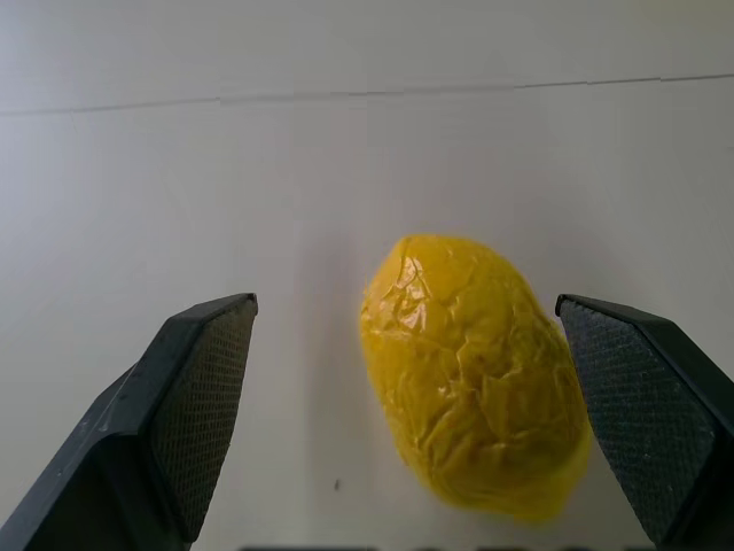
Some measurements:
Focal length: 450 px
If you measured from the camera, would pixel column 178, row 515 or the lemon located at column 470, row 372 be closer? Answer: Pixel column 178, row 515
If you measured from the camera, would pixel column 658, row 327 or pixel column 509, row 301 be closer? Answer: Pixel column 658, row 327
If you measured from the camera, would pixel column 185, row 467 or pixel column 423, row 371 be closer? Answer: Pixel column 185, row 467
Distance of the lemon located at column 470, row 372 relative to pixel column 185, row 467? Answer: 2.2 inches
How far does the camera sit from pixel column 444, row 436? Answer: 3.6 inches
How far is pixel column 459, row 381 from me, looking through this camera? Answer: 3.7 inches
